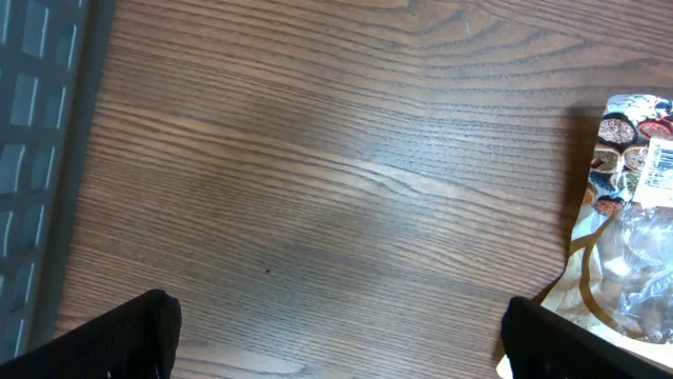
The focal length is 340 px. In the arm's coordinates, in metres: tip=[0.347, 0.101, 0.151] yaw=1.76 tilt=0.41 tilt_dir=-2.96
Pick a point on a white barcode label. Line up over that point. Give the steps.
White barcode label: at (653, 195)
Spot straight below the gripper: (335, 226)
Offset right in the image ~ 0.192 m
Offset up in the image ~ 0.028 m
Image right, in the arm's axes = (cos(yaw), sin(yaw)) = (cos(1.76), sin(1.76)) = (-0.188, 0.982)
Image up, in the arm's axes = (-sin(yaw), cos(yaw)) = (-0.982, -0.188)
Move = offset right * image right + offset up * image up = 0.192 * (-0.188, 0.982) + 0.028 * (-0.982, -0.188) = (-0.064, 0.183) m
Goal = tip + move = (0.347, 0.101) + (-0.064, 0.183) = (0.283, 0.284) m
Distance to move = sqrt((-0.064)**2 + 0.183**2) = 0.194 m
Lined up before moving (within 0.02 m)? 0.194 >= 0.02, so no
